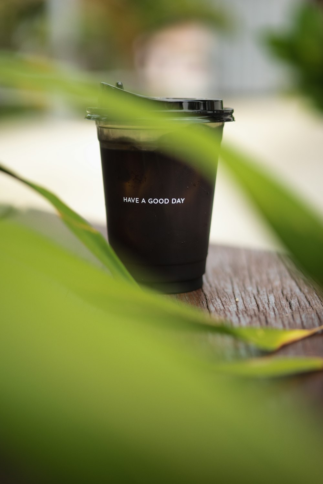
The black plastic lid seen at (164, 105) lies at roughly 21 in from the camera.
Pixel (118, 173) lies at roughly 23 in from the camera.
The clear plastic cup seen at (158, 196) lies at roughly 22 in from the camera.
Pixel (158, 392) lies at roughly 12 in from the camera.
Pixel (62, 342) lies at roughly 12 in from the camera.
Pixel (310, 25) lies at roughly 24 in from the camera.
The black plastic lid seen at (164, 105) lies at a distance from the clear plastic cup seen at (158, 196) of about 3 in.
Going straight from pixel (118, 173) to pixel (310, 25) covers 7 in.
